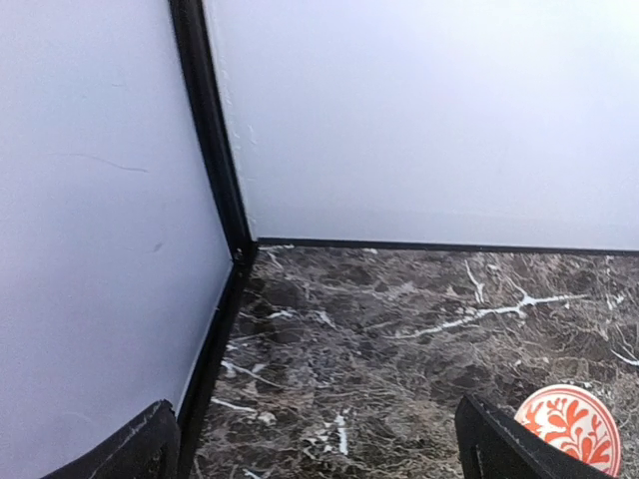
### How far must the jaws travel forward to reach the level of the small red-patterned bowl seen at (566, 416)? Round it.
Only counting the approach direction, the small red-patterned bowl seen at (566, 416) is forward of the fingertip plane by 0.08 m.

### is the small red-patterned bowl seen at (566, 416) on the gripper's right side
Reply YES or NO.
YES

